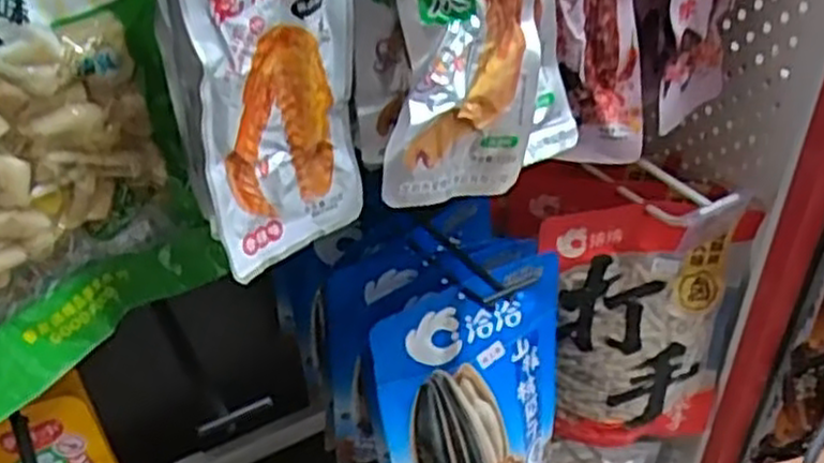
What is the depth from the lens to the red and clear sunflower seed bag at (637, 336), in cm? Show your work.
Edges: (649, 202), (649, 438)
Physical size parallel to the image plane ≈ 20.4 cm
Size in the image = 438 - 202 = 236 px
Focal length ≈ 810 px
Depth = focal length × physical size / size in the image = 810 × 20.4 / 236 = 70.0 cm
